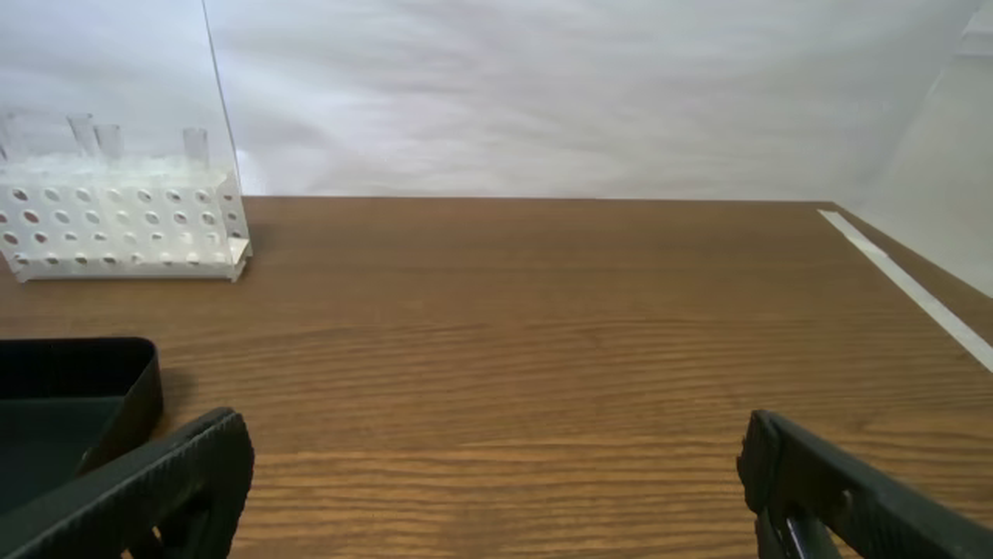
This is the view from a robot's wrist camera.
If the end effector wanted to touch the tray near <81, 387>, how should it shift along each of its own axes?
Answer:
26.4 centimetres to the left, then 13.4 centimetres down, then 17.1 centimetres forward
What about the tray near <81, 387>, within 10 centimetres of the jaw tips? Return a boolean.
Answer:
False
